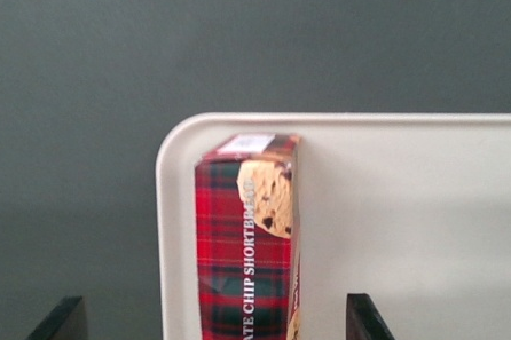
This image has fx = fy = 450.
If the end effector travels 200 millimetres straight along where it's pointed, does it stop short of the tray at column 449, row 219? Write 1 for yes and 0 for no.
0
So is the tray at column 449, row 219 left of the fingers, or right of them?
right
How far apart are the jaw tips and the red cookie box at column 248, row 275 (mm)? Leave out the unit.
23
